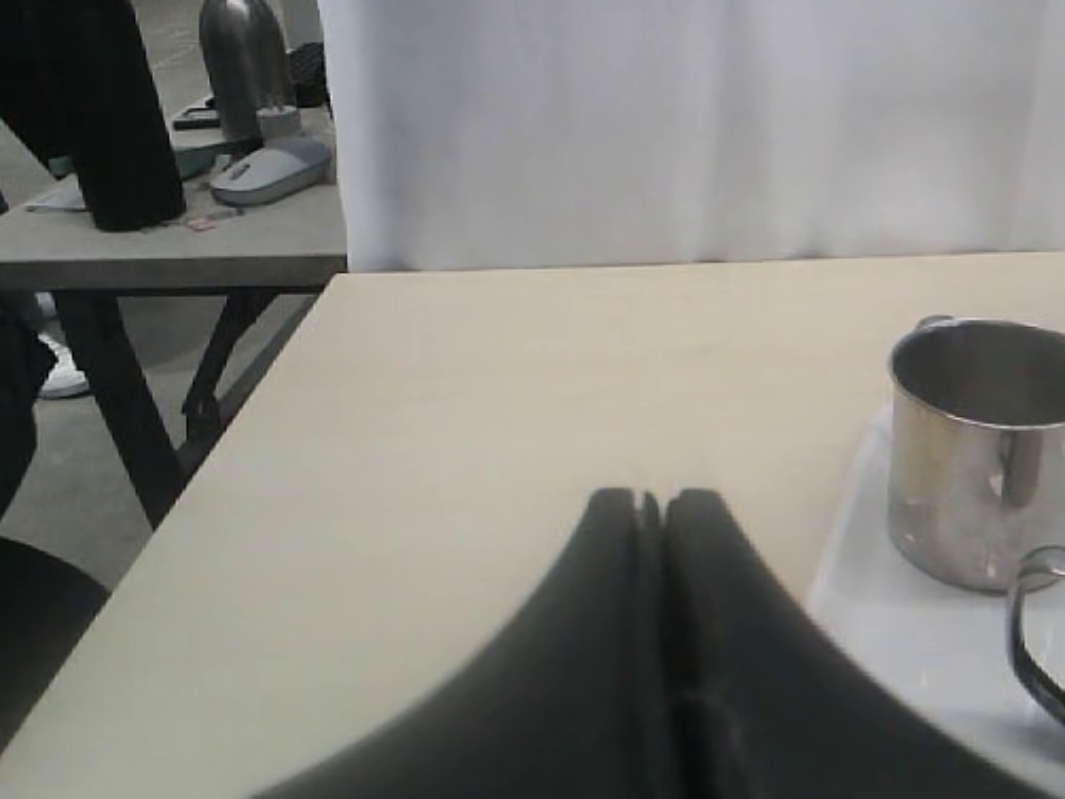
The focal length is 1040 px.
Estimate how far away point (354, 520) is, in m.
0.483
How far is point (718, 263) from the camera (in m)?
0.708
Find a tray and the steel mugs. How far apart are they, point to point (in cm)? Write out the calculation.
Tray: pixel (930, 626), depth ≈ 40.7 cm
Steel mugs: pixel (998, 446), depth ≈ 39.0 cm
Gap across the image ≈ 7.5 cm
Depth gap = 40.7 - 39.0 = 1.7 cm
Distance = sqrt(gap across the image^2 + depth gap^2) = sqrt(7.5^2 + 1.7^2) = 7.7 cm
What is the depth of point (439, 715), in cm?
6.9
